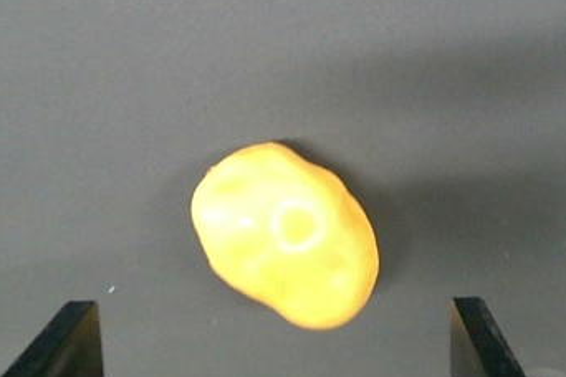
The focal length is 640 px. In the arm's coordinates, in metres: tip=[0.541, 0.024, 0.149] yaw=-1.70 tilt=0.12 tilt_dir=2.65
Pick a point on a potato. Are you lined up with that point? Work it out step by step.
Potato: at (283, 232)
Where the gripper would land: (306, 189)
Error right in the image ~ -0.009 m
Error up in the image ~ -0.016 m
Image right, in the arm's axes = (cos(yaw), sin(yaw)) = (cos(-1.70), sin(-1.70)) = (-0.129, -0.992)
Image up, in the arm's axes = (-sin(yaw), cos(yaw)) = (0.992, -0.129)
Move = error right * image right + error up * image up = -0.009 * (-0.129, -0.992) + (-0.016) * (0.992, -0.129) = (-0.015, 0.011) m
Target = tip + move = (0.541, 0.024) + (-0.015, 0.011) = (0.526, 0.035) m
Distance to move = sqrt((-0.015)**2 + 0.011**2) = 0.019 m
Lined up (within 0.02 m)? 0.019 < 0.02, so yes
